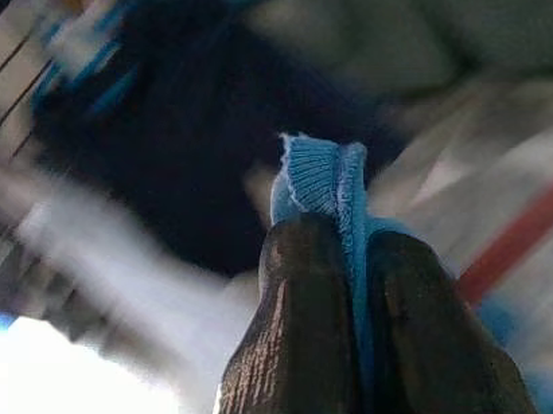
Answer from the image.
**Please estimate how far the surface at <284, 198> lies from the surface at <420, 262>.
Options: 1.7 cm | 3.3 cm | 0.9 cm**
3.3 cm

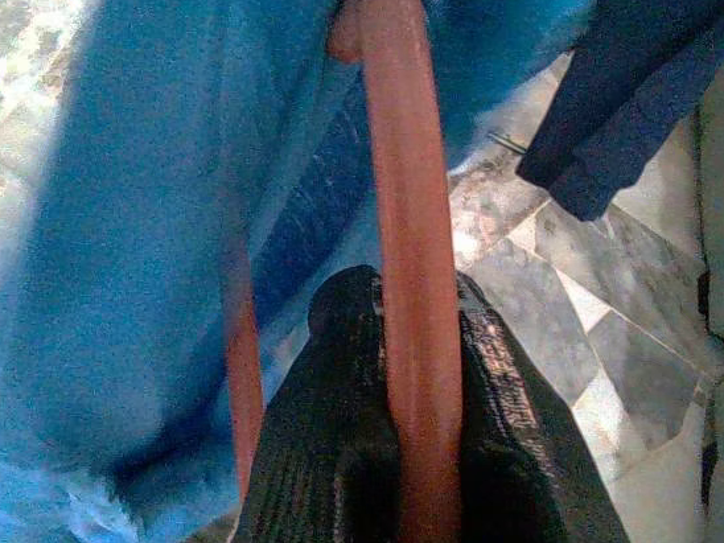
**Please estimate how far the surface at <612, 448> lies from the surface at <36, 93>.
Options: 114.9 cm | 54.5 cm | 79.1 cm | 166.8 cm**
114.9 cm

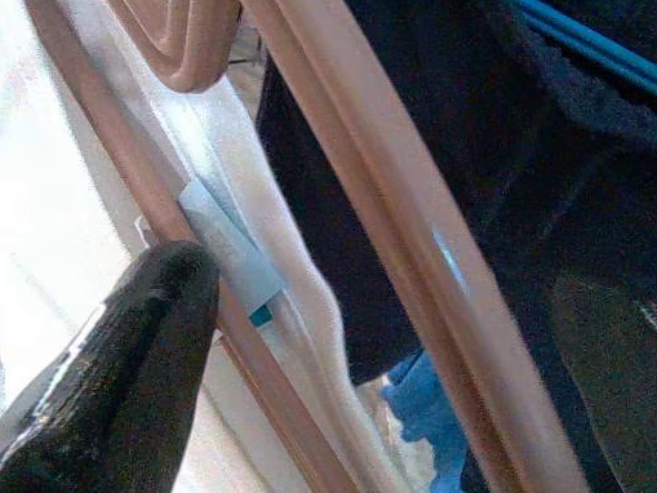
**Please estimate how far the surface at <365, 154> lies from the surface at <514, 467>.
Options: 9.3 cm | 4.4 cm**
4.4 cm

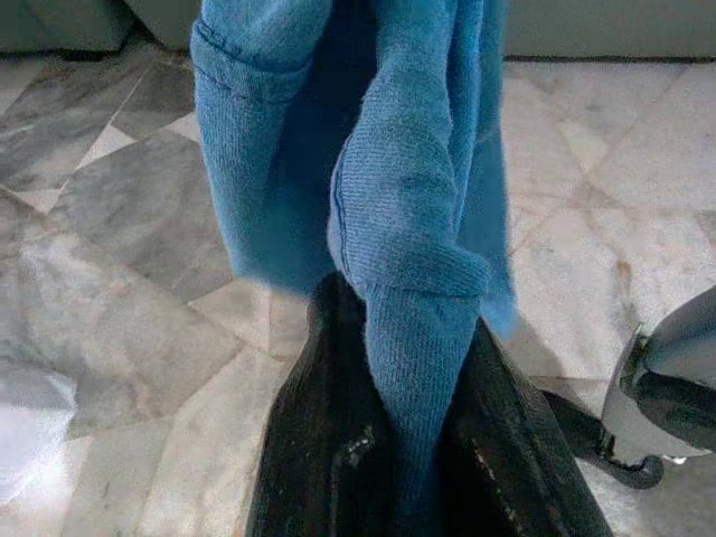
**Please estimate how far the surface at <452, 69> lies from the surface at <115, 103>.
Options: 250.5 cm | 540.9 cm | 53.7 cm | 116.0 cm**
116.0 cm

